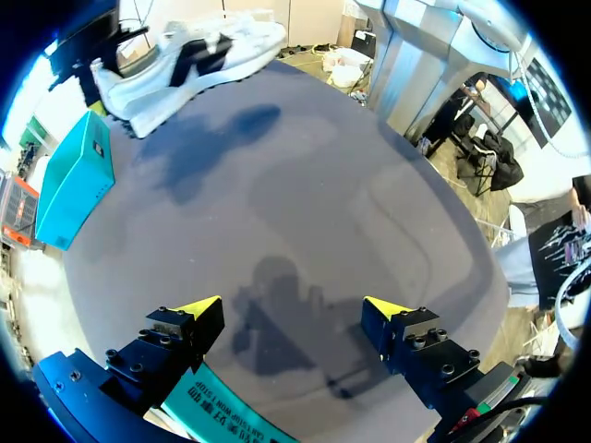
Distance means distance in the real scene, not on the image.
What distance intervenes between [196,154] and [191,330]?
392 millimetres

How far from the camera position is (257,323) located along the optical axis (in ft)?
0.884

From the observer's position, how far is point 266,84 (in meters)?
0.448

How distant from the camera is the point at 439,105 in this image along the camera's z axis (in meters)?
0.492

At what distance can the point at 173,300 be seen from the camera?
269 millimetres

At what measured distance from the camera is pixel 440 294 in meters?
0.290

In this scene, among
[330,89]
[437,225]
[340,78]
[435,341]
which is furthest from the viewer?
[340,78]

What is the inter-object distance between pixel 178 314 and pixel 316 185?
313 millimetres

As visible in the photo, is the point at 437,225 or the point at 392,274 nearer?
the point at 392,274

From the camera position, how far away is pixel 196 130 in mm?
385

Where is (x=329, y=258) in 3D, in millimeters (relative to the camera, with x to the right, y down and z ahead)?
(56, 53, 306)

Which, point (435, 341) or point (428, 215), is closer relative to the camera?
point (435, 341)

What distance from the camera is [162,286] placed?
10.84 inches

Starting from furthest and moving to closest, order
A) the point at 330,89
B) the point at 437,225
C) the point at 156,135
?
the point at 330,89 > the point at 156,135 > the point at 437,225

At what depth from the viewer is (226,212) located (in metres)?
0.323

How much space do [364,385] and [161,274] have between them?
0.407m

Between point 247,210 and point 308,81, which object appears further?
point 308,81

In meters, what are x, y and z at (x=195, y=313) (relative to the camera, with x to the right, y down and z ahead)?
(-0.046, 0.041, 0.077)

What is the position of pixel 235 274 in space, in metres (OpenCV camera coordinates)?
(-0.092, 0.077, 0.292)

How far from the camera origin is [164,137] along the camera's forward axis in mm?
379

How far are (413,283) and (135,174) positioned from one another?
2.108 ft

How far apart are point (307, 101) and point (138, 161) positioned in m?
0.458

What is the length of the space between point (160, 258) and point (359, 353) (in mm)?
382
